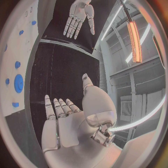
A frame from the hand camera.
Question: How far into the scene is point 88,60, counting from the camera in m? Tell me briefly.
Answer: 1.110 m from the camera.

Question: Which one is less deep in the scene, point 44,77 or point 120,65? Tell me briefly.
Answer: Point 44,77 is closer.

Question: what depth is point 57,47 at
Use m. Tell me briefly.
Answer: Estimated at 0.746 m.

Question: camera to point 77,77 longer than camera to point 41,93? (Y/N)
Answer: Y

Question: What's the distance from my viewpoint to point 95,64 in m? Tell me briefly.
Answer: Depth: 1.233 m.

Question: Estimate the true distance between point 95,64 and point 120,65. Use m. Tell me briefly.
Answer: That's roughly 1.651 m.

